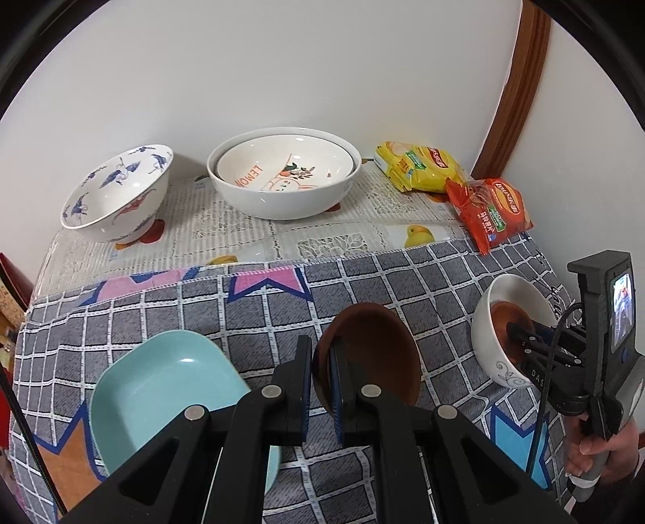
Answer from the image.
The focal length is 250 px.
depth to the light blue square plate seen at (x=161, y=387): 15.9 cm
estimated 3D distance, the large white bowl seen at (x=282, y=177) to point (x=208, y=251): 15.7 cm
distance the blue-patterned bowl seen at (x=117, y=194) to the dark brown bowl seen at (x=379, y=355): 41.4 cm
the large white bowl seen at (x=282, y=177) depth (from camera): 33.7 cm
